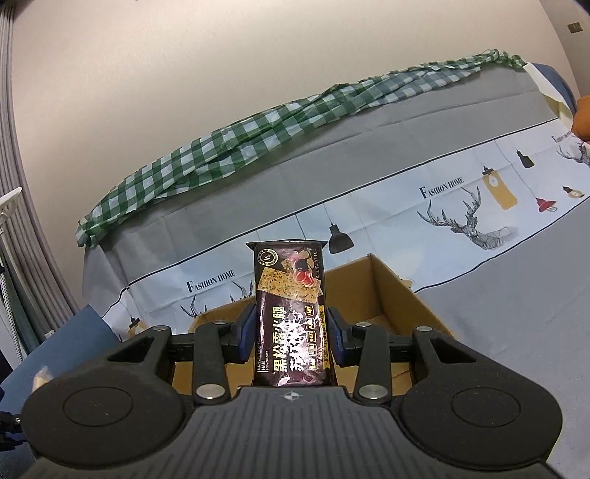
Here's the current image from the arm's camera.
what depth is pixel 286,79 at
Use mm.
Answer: 729 millimeters
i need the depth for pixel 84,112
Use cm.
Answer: 70.5 centimeters
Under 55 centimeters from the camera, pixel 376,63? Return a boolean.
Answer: false
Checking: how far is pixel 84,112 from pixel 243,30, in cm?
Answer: 64.9 centimeters
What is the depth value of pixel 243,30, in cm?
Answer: 67.8 centimeters
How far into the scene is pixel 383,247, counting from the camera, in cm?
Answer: 60.0 centimeters
